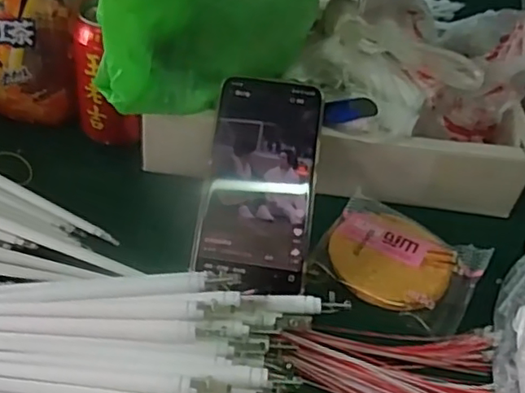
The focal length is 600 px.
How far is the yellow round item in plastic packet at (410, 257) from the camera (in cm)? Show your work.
Edge pixels: (320, 238), (470, 300)
Real size across the line of sight ≈ 11.7 cm
Size in the image = sqrt((470 - 320)^2 + (300 - 238)^2) = 162 px
Distance from the camera = focal length * real size / size in the image = 600 * 11.7 / 162 = 43.3 cm
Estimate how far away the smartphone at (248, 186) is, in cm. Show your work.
Edge pixels: (278, 80), (244, 291)
Real size across the line of sight ≈ 15.0 cm
Size in the image = sqrt((278 - 244)^2 + (291 - 80)^2) = 214 px
Distance from the camera = focal length * real size / size in the image = 600 * 15.0 / 214 = 42.1 cm
